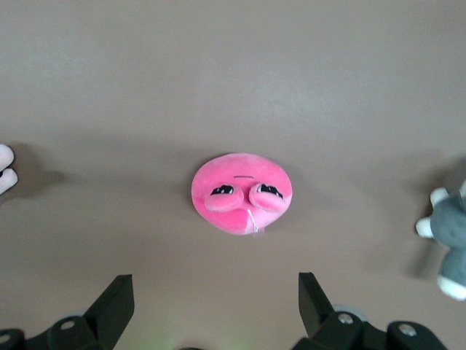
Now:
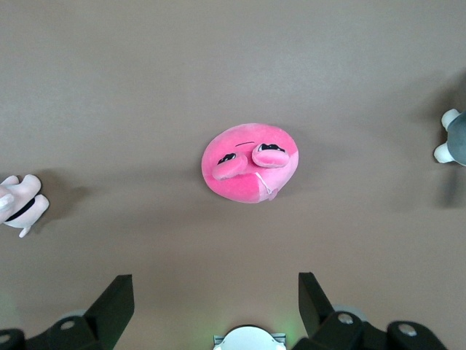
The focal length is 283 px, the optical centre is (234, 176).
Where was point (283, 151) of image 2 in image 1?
[281, 196]
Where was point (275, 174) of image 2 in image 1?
[266, 215]
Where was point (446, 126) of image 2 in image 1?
[434, 203]
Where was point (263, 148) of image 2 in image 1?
[262, 189]
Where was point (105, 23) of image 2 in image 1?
[129, 11]
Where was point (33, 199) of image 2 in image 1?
[1, 172]
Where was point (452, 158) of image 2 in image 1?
[432, 234]
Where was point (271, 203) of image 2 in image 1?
[253, 237]
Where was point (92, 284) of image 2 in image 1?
[44, 274]
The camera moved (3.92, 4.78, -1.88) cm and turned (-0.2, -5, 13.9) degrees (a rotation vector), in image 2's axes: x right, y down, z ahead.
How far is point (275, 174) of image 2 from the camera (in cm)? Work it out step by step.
Match in image 1: (266, 215)
Lens distortion: small
Without the rotation = (266, 215) rotated by (0.2, 5, -13.9) degrees = (300, 203)
Parallax in y = 203 - 174 = 29 px
Pixels from centre = 203 - 176 = 27 px
Depth = (focal length · move down - pixels from centre · move ahead) / parallax = (283 · 4.78 - 27 · (-1.88)) / 29 = (1352.74 - (-50.76)) / 29 = 1403.5 / 29 = 48.4 cm
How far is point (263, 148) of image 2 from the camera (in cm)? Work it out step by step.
Match in image 1: (262, 189)
Lens distortion: small
Without the rotation = (262, 189) rotated by (0.2, 5, -13.9) degrees = (289, 178)
Parallax in y = 178 - 148 = 30 px
Pixels from centre = 178 - 176 = 2 px
Depth = (focal length · move down - pixels from centre · move ahead) / parallax = (283 · 4.78 - 2 · (-1.88)) / 30 = (1352.74 - (-3.76)) / 30 = 1356.5 / 30 = 45.2 cm
